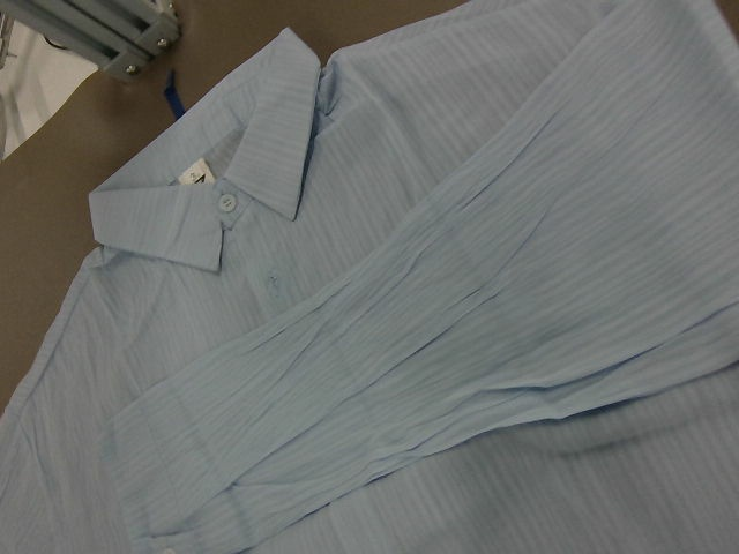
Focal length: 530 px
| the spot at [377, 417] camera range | 30cm |
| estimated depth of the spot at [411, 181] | 31cm |
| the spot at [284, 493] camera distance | 32cm |
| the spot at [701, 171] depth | 25cm |
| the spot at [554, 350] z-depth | 27cm |
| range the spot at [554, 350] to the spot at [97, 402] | 32cm |
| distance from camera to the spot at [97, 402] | 39cm |
